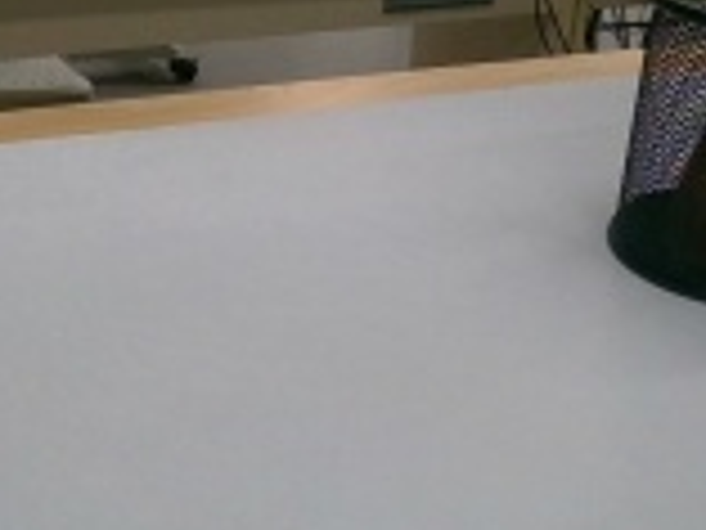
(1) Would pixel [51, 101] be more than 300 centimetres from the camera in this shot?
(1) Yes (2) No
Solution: 2
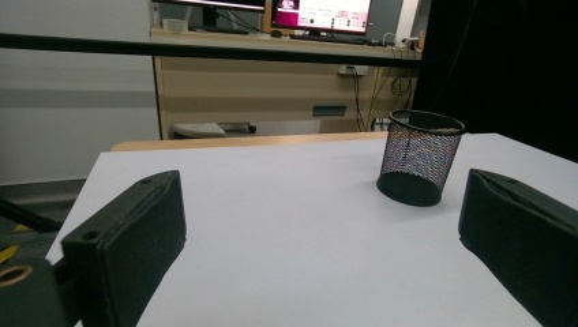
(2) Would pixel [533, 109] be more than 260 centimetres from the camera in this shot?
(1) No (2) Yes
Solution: 1
